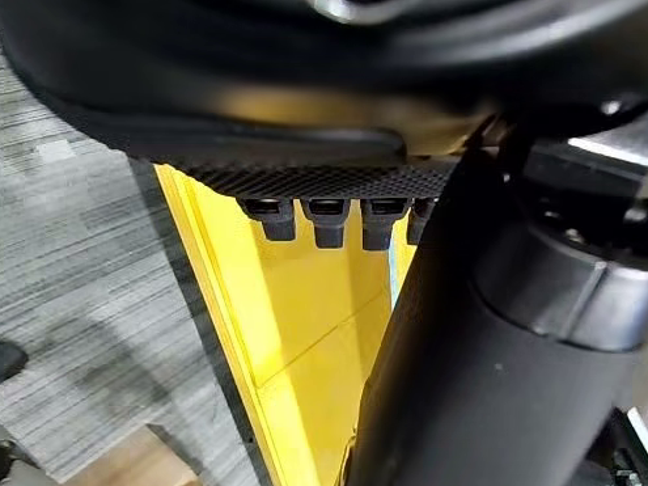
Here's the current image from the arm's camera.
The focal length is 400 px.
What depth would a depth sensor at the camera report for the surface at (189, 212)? roughly 575 mm
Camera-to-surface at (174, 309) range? roughly 814 mm
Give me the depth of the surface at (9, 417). roughly 668 mm
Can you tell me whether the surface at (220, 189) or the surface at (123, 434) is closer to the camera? the surface at (220, 189)
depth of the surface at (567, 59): roughly 42 mm
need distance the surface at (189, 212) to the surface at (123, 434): roughly 531 mm
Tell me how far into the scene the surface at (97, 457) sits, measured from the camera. roughly 774 mm
